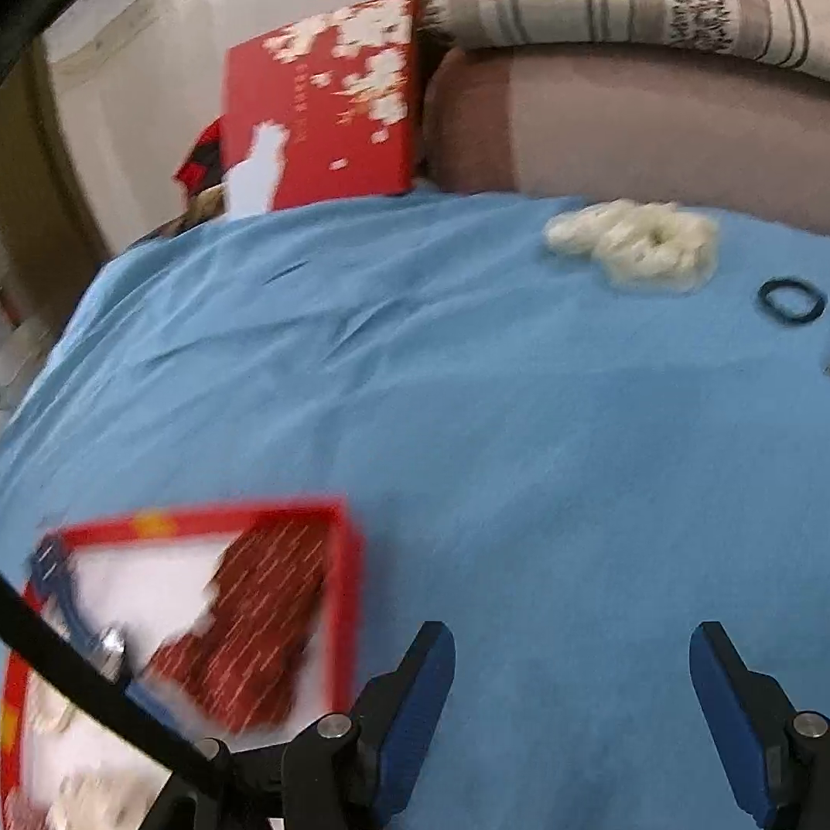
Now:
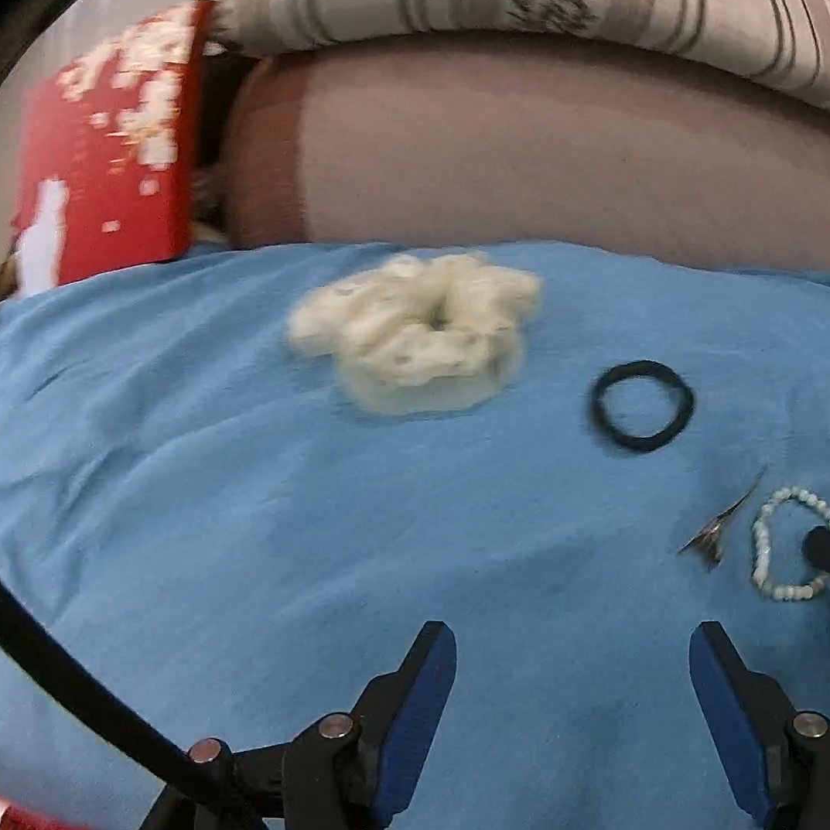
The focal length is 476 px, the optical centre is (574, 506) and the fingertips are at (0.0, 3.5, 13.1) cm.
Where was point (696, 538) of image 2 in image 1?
out of view
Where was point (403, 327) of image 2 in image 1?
[638, 239]
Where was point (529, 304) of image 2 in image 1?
[714, 236]
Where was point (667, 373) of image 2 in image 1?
[807, 287]
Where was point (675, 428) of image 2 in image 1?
[814, 315]
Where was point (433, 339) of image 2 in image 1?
[658, 248]
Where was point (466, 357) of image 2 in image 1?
[680, 261]
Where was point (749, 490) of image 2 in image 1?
out of view
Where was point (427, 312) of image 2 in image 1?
[650, 233]
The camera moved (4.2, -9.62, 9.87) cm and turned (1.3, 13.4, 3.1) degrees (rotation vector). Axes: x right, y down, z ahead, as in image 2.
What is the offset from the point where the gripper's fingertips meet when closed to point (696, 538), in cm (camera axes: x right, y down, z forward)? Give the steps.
Match in image 1: out of view, so can't triangulate
Estimated depth ≈ 18.1 cm
Right of the camera ≈ 4.8 cm
Down from the camera ≈ 1.2 cm
Offset = (right, down, depth) − fingertips = (4.8, 1.2, 18.1) − (0.0, 3.5, 13.1) = (4.8, -2.3, 5.0) cm
Between the fingers? no
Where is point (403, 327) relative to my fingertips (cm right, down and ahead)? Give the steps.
Match in image 1: (638, 239)
Lens distortion: too large to triangulate
Estimated depth ≈ 19.2 cm
Right of the camera ≈ -7.6 cm
Down from the camera ≈ -8.0 cm
Offset = (right, down, depth) − fingertips = (-7.6, -8.0, 19.2) − (0.0, 3.5, 13.1) = (-7.6, -11.5, 6.1) cm
Between the fingers? no
